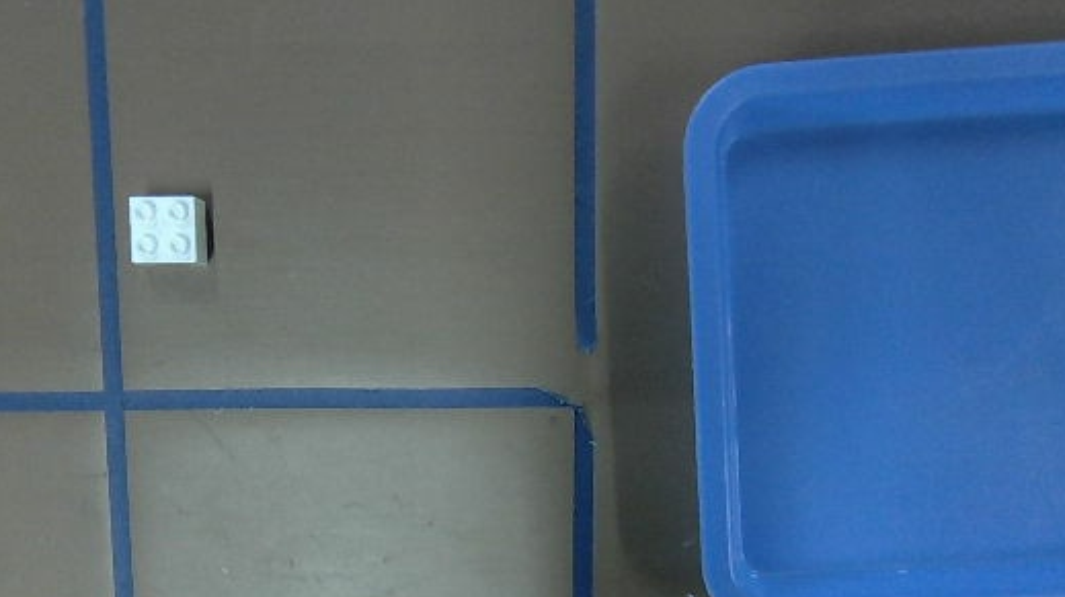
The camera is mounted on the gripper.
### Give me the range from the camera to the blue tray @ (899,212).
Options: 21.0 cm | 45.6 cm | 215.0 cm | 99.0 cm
45.6 cm

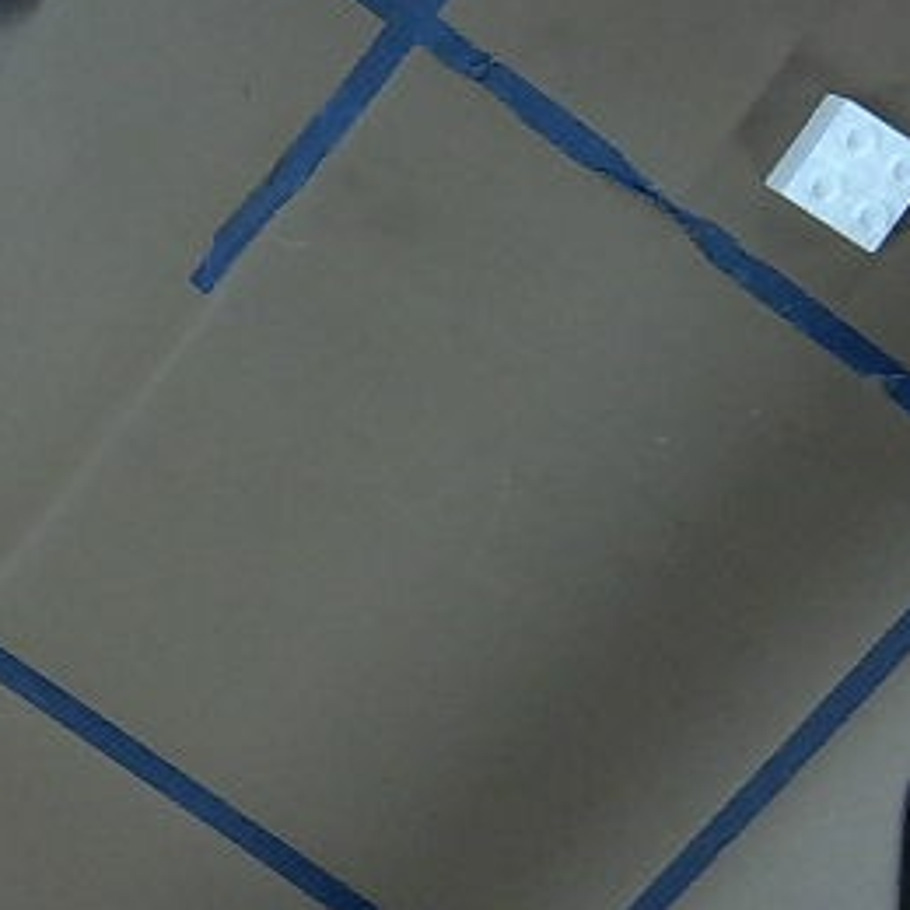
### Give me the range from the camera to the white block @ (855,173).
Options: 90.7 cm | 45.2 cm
45.2 cm

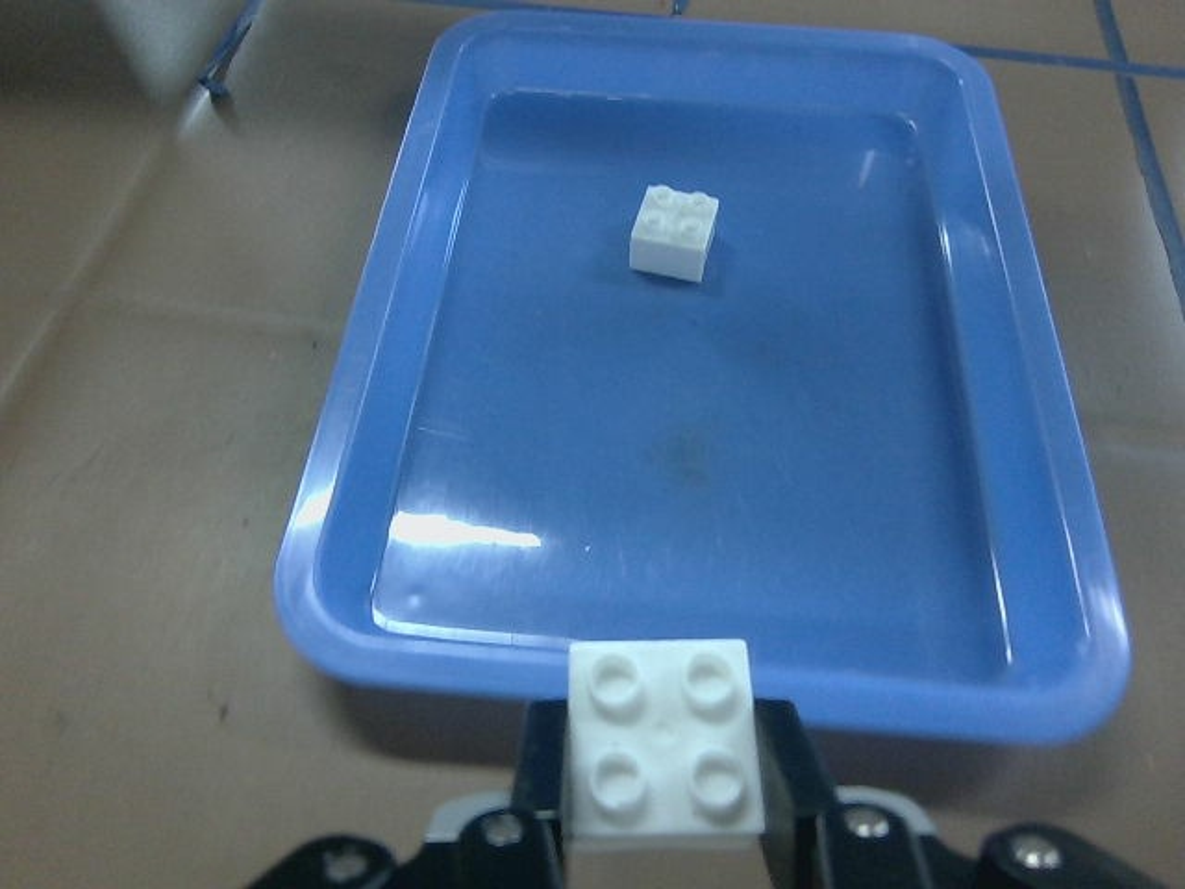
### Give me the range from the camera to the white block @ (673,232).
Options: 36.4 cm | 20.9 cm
36.4 cm

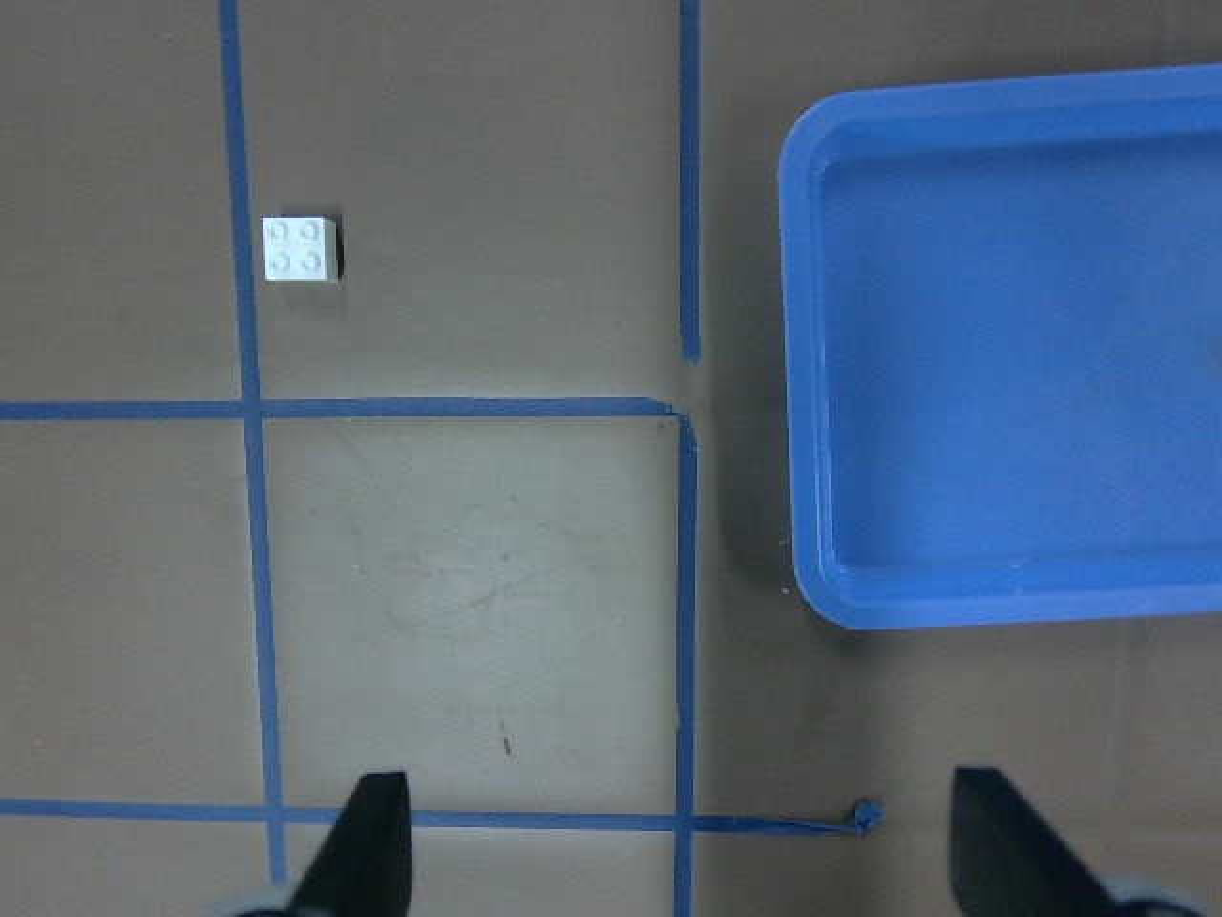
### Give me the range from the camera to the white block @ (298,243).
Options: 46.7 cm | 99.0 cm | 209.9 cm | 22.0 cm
46.7 cm

